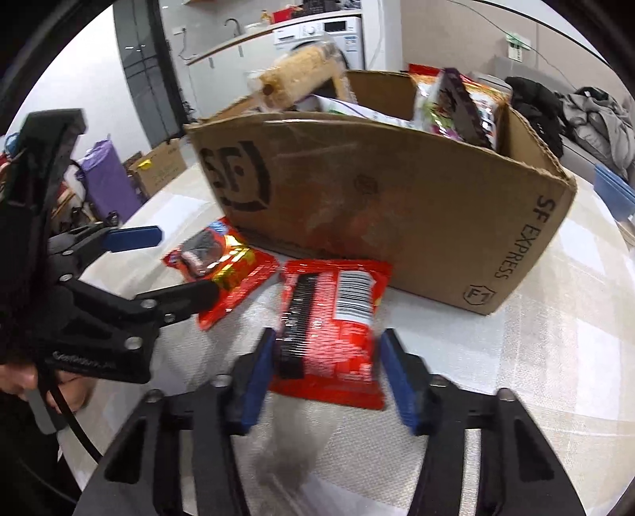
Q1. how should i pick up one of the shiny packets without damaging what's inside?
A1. pinch it gently by the sides or a sealed edge and avoid squeezing the middle hard.

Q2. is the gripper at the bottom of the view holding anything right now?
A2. it doesn't seem to be gripping anything yet, its open jaws are just on either side of a red packet.

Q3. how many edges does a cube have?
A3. a cube has 12 edges.

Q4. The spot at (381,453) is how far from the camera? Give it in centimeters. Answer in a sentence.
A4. The spot at (381,453) sits about 8.5 cm away.

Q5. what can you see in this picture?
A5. there's a cardboard box with packets in it, more shiny packets on a checked tablecloth, black and blue gripper parts, a purple container, a white washing machine and some dark and grey clothes.

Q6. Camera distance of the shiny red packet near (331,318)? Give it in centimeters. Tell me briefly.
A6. Looks like 11.4 cm.

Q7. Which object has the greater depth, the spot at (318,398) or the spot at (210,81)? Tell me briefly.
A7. Looks like the spot at (210,81).

